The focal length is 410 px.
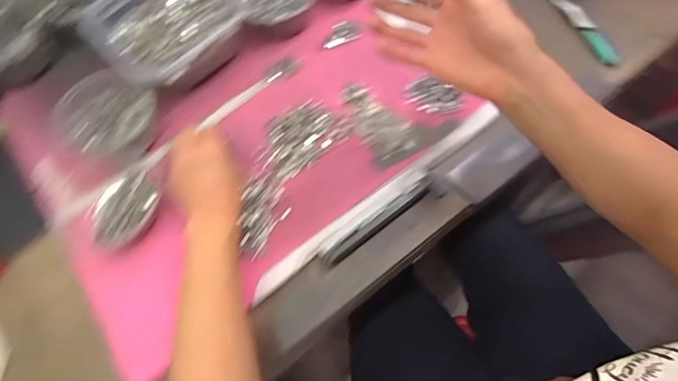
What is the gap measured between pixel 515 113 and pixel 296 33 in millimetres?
341

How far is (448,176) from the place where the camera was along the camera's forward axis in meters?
0.477

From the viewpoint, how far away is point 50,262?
481mm

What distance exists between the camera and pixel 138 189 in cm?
46.2

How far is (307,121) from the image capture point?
50.9cm

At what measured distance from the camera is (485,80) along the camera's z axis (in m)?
0.325

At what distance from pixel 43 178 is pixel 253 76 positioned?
0.297 m

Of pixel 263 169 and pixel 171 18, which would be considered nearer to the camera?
pixel 263 169

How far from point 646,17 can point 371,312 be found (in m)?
0.577

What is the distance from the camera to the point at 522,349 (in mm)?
560

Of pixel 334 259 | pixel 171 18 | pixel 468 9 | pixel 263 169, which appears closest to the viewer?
pixel 468 9

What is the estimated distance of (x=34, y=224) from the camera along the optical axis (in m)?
0.494

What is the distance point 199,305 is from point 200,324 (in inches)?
0.64

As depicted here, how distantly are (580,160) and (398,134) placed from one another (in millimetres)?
208

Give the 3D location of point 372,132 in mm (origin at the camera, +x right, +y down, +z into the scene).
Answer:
(42, -74, 502)

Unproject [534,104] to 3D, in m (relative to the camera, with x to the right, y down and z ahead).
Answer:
(0.159, -0.071, 0.326)

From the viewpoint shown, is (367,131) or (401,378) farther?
(401,378)

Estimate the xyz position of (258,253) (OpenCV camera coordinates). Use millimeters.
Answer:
(-87, 67, 447)

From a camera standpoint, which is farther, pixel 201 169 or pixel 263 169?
pixel 263 169

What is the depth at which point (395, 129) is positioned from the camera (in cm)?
50.0

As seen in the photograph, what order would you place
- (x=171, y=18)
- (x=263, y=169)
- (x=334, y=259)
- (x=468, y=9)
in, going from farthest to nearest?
(x=171, y=18)
(x=263, y=169)
(x=334, y=259)
(x=468, y=9)

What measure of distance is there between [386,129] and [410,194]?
0.101 m

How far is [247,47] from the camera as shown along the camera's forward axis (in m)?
0.564
